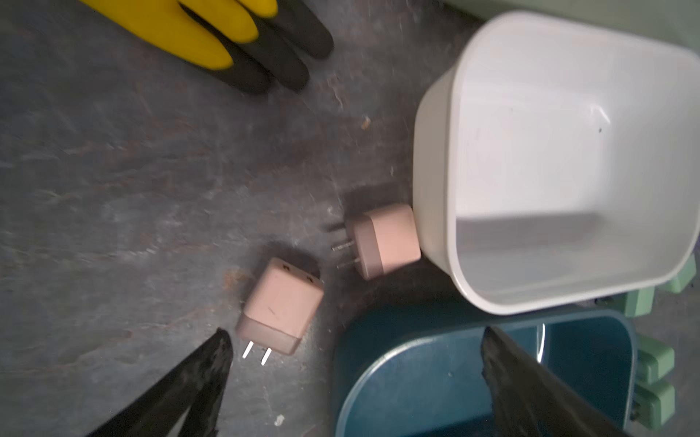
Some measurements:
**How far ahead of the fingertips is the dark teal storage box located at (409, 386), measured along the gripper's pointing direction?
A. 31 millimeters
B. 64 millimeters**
B.

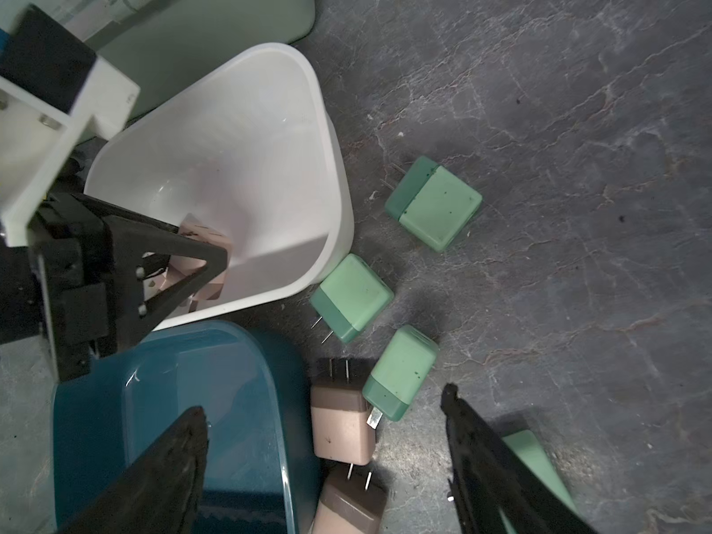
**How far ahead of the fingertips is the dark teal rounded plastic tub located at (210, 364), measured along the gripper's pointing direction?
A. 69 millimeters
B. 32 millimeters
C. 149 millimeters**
C.

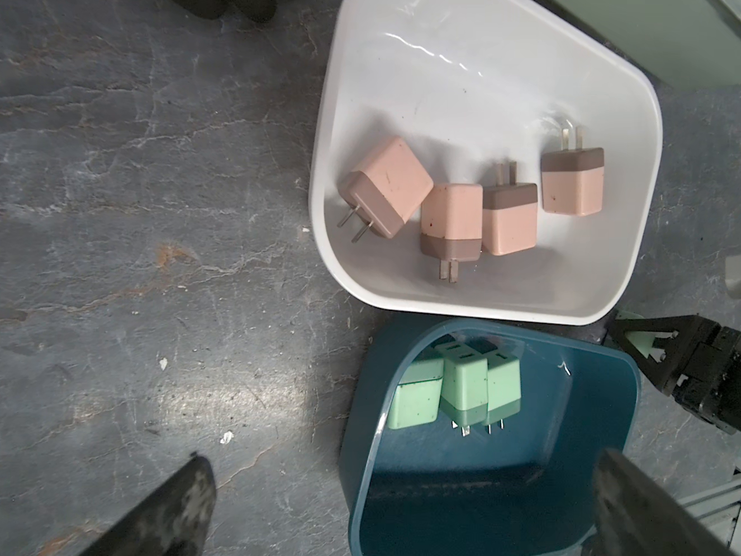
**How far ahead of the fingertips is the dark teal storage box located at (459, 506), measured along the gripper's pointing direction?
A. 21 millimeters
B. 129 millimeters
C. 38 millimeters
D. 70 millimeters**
B.

